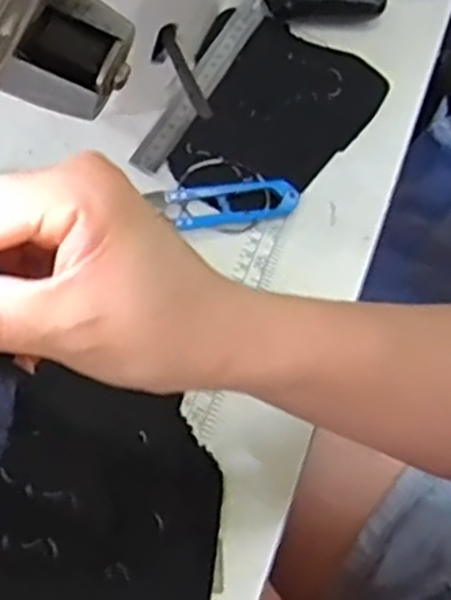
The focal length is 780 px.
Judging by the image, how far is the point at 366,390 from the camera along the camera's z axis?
0.31 m

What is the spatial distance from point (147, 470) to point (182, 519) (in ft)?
0.09

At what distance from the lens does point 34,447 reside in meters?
0.39

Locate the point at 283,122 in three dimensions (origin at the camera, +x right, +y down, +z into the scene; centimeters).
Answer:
(3.9, -11.9, 52.1)

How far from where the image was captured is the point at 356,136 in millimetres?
530

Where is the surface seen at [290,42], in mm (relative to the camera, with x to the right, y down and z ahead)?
(48, -191, 570)

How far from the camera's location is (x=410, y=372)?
12.54 inches

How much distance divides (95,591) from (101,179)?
21.5 centimetres

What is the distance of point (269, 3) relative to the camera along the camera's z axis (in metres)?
0.58

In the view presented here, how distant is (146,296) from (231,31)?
0.37 m

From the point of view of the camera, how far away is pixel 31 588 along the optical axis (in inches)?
14.15

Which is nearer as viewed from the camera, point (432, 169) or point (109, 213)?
point (109, 213)

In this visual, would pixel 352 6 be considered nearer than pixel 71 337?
No

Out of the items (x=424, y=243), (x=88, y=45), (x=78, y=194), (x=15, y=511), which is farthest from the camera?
(x=424, y=243)

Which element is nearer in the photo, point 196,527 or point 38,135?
point 196,527

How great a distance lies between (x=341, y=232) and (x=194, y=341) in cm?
26.2

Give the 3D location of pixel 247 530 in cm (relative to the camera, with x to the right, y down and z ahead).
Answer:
(1.0, 11.2, 40.7)

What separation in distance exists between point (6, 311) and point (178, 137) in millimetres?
294

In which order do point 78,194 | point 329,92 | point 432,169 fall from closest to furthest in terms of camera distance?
point 78,194 → point 329,92 → point 432,169

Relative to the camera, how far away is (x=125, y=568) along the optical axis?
1.234 feet

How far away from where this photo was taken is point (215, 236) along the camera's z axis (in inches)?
18.75

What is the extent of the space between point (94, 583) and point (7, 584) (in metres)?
0.04

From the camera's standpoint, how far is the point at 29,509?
374 millimetres
